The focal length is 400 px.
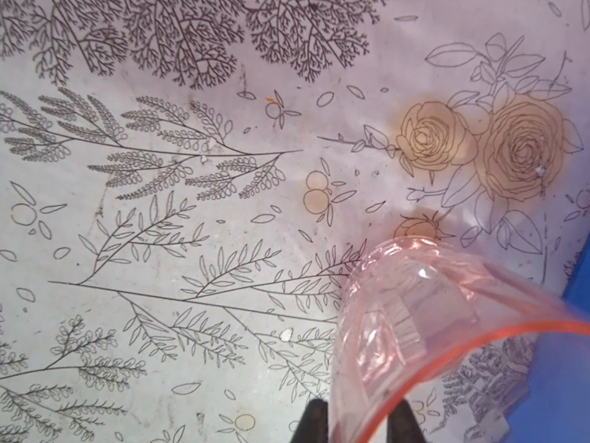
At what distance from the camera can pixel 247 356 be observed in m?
0.178

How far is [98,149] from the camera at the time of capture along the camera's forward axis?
0.158 meters

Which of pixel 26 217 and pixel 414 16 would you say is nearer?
pixel 414 16

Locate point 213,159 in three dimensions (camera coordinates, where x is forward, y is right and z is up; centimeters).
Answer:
(15.7, -3.0, 2.2)

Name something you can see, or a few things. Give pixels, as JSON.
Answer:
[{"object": "pink tumbler", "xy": [399, 301]}]

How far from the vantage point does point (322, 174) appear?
0.518 feet

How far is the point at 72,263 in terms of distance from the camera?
0.169 meters

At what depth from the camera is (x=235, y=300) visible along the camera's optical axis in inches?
6.76

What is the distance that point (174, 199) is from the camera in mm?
162

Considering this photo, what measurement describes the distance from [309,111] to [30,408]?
15.8cm

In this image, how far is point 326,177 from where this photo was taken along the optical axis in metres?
0.158

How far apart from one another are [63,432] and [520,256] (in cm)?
20.7

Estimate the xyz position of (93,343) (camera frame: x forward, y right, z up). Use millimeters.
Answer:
(177, -78, -44)

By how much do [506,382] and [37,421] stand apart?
20.4 centimetres

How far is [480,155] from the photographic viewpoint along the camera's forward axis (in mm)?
154

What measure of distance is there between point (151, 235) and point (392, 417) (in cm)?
11.6

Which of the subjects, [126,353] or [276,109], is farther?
[126,353]
